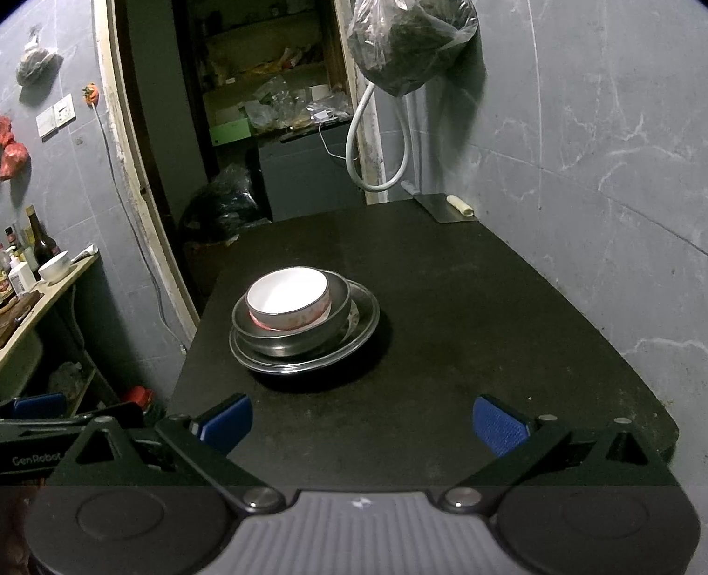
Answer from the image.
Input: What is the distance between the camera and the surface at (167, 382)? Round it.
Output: ~126 centimetres
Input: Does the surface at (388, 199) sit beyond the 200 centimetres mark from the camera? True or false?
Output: false
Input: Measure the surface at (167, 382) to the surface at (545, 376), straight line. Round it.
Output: ~141 centimetres
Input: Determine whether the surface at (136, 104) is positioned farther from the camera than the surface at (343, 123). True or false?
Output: false
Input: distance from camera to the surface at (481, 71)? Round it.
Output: ~45 centimetres
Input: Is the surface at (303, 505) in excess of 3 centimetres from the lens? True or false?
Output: true
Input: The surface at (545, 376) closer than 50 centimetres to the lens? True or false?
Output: true
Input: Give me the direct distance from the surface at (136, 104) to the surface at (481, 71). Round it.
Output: ~104 centimetres
